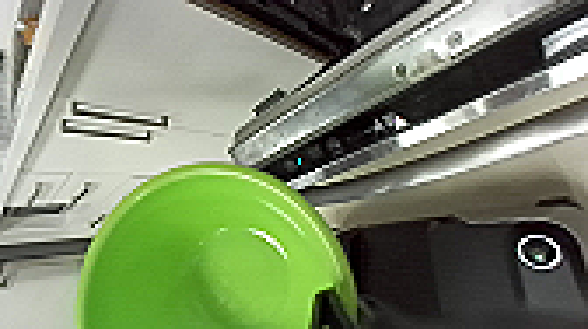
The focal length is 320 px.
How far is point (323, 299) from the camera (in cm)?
15.2
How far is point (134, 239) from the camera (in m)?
0.186
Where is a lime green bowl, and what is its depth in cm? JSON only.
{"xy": [215, 253], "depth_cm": 20.2}
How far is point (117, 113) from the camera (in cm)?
83.0
